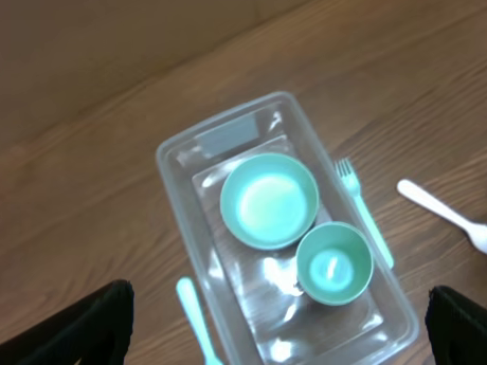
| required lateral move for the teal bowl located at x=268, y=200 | left |
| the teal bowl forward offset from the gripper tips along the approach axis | 0.334 m |
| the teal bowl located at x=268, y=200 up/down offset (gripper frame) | down: 0.164 m |
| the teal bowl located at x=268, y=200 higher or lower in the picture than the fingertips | higher |
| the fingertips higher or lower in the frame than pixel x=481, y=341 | higher |
